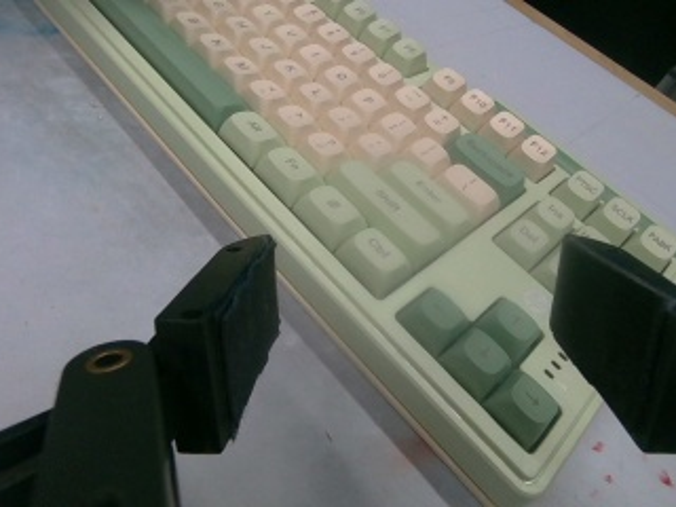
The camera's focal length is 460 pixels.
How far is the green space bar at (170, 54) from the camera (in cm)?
20.6
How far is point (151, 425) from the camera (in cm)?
5.5
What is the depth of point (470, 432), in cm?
13.5
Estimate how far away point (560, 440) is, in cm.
13.9
